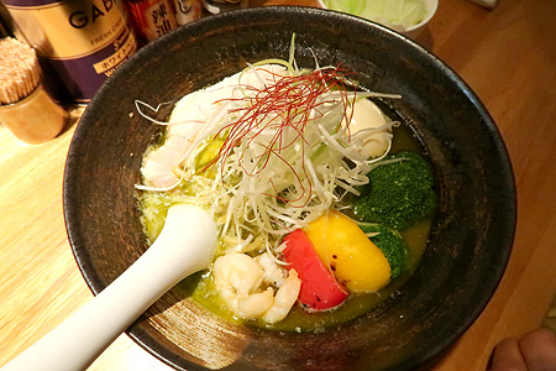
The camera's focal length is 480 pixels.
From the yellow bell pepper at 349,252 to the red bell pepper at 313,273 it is 2 cm.
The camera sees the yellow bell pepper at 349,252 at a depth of 22 cm.
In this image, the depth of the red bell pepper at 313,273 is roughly 22 cm.
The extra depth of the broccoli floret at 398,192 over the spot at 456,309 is 4 cm.
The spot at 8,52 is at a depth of 24 cm.
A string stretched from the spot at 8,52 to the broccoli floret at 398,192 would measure 20 cm.
